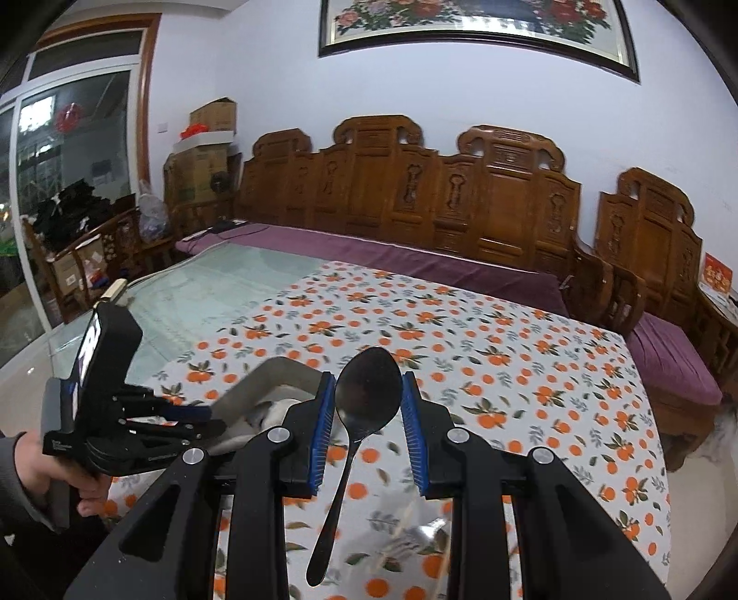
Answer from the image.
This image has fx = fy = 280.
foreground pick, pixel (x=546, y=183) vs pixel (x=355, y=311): pixel (x=355, y=311)
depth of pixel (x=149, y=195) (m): 1.391
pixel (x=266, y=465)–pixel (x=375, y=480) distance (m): 0.256
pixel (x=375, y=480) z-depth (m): 0.273
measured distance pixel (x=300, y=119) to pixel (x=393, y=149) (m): 0.710
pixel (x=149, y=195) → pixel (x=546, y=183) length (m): 2.333
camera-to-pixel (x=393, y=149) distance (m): 1.285
